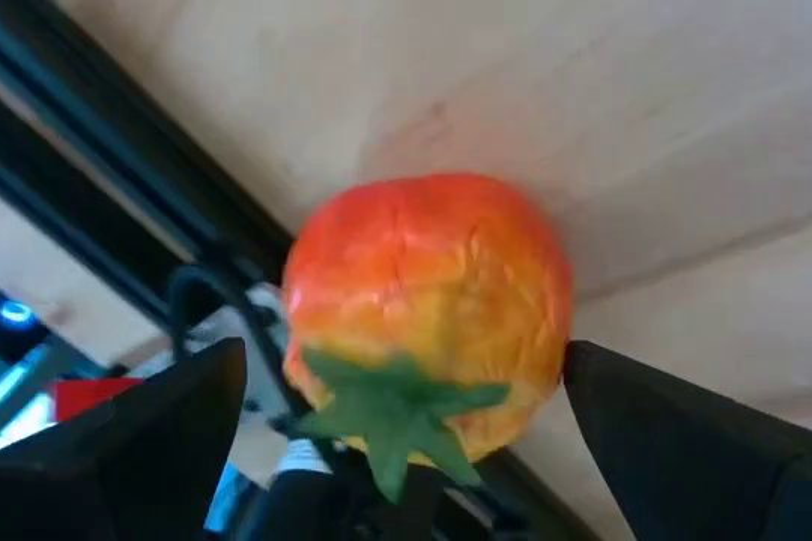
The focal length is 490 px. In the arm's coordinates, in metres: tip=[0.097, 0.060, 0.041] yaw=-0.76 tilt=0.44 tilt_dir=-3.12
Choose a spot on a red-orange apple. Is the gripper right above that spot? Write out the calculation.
Red-orange apple: at (427, 307)
Where the gripper would land: (449, 241)
Offset right in the image: about 0.003 m
Offset up in the image: about 0.021 m (as if seen from straight overhead; perspective puts the point's pixel below the landing spot)
Image right, in the arm's axes = (cos(yaw), sin(yaw)) = (cos(-0.76), sin(-0.76)) = (0.725, -0.689)
Image up, in the arm's axes = (-sin(yaw), cos(yaw)) = (0.689, 0.725)
Move = offset right * image right + offset up * image up = 0.003 * (0.725, -0.689) + 0.021 * (0.689, 0.725) = (0.017, 0.013) m
New position = tip + move = (0.097, 0.060) + (0.017, 0.013) = (0.114, 0.073) m
Length of the move = sqrt(0.017^2 + 0.013^2) = 0.021 m
Lined up (within 0.02 m)? 0.021 >= 0.02, so no
